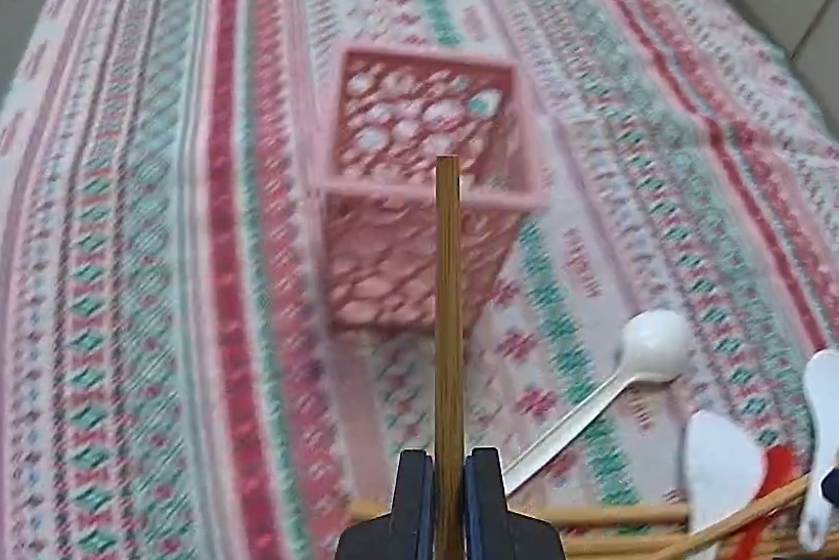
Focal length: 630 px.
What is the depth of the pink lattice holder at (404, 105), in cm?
26.5
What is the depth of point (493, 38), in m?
0.41
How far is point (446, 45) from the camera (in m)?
0.40
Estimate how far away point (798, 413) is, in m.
0.30
